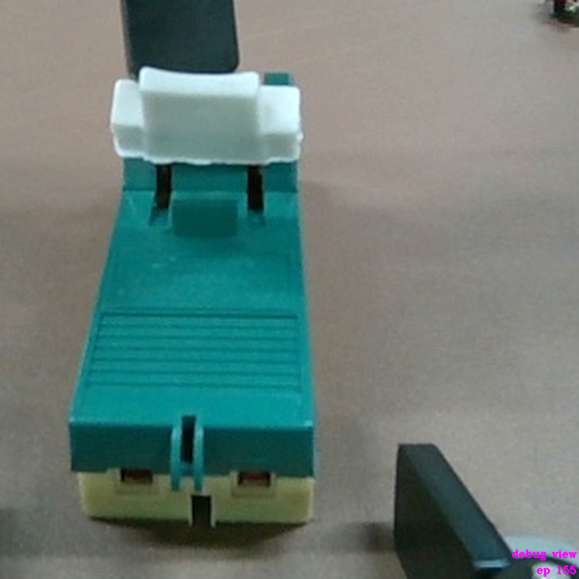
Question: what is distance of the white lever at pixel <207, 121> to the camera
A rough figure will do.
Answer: 173mm

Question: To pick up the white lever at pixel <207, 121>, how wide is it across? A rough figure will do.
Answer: 21mm

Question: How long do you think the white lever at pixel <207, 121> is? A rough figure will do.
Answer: 44mm

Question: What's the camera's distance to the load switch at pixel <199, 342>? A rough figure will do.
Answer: 146mm

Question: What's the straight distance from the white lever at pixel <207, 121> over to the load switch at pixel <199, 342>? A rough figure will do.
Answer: 52mm

